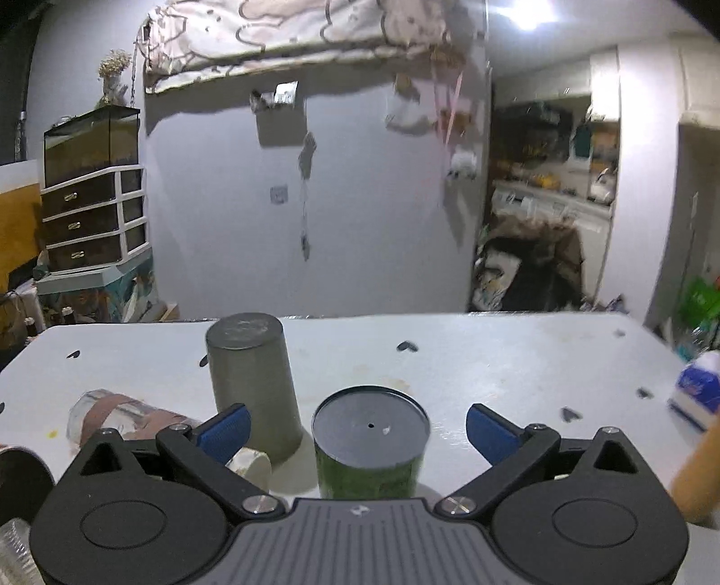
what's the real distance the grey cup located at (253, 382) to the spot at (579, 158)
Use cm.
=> 295.8 centimeters
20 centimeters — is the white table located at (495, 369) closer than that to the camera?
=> no
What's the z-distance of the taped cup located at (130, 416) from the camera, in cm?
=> 20.2 centimeters
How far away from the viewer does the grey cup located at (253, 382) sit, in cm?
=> 24.2 centimeters
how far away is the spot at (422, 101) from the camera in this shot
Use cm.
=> 85.7 centimeters
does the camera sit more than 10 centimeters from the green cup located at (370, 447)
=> yes
